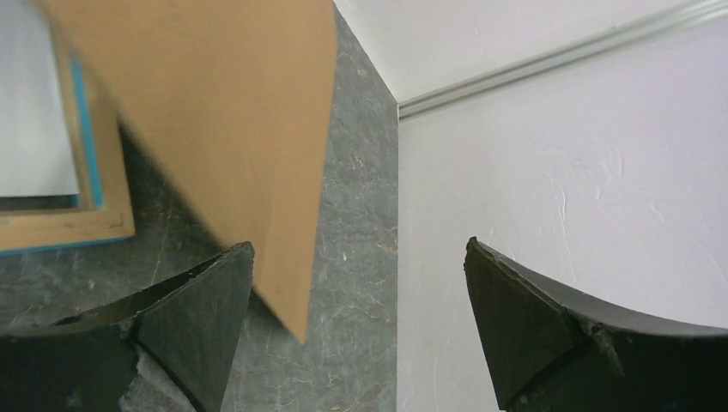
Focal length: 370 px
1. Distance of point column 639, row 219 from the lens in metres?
About 0.475m from the camera.
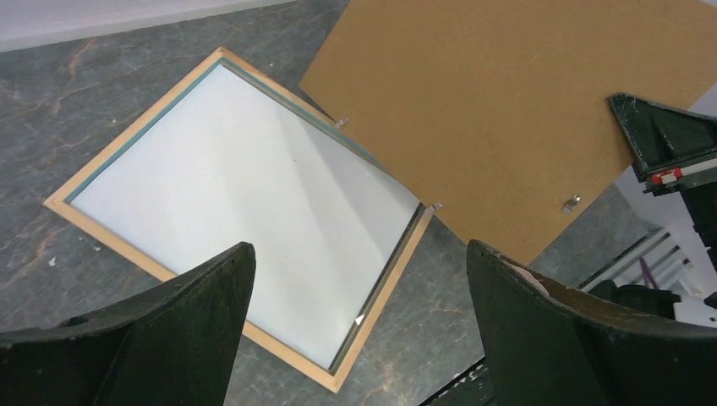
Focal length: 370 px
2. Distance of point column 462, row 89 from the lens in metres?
About 0.419m from the camera.
